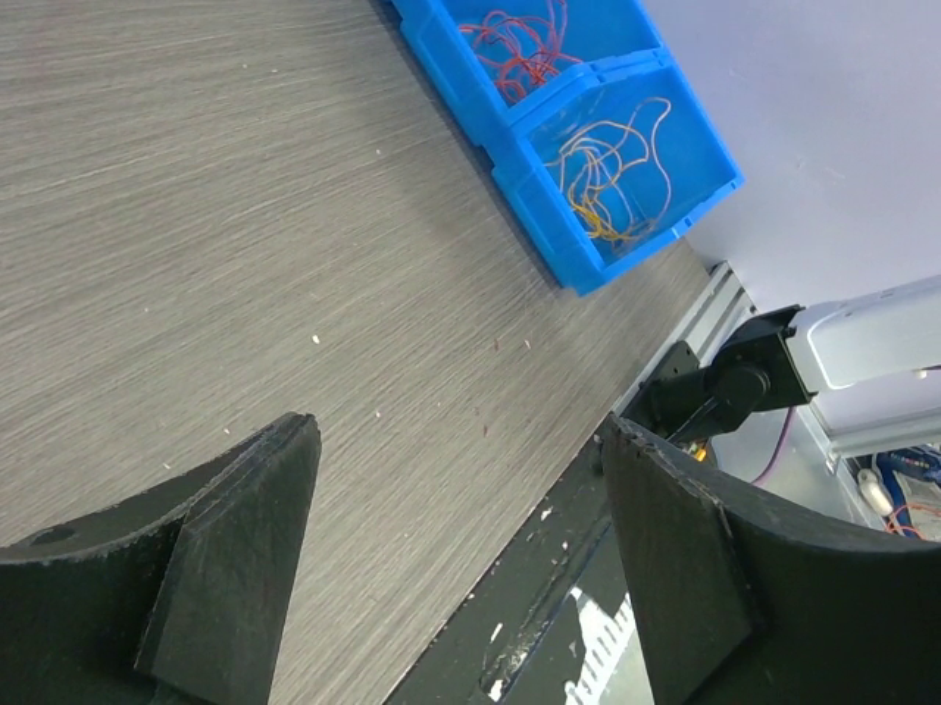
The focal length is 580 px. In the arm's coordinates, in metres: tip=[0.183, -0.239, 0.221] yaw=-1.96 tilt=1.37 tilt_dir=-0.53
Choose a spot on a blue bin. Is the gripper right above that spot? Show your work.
Blue bin: pixel (531, 175)
Spot straight below the gripper: (232, 531)
Gap right in the image ≈ 0.175 m
Gap up in the image ≈ 0.293 m
Image right, in the arm's axes = (cos(yaw), sin(yaw)) = (cos(-1.96), sin(-1.96)) = (-0.379, -0.925)
Image up, in the arm's axes = (-sin(yaw), cos(yaw)) = (0.925, -0.379)
Move = gap right × image right + gap up × image up = 0.175 × (-0.379, -0.925) + 0.293 × (0.925, -0.379) = (0.205, -0.273) m
Goal = tip + move = (0.183, -0.239) + (0.205, -0.273) = (0.388, -0.512) m
Distance to move = √(0.205² + (-0.273)²) = 0.341 m
Lined up (within 0.02 m)? 0.341 ≥ 0.02, so no
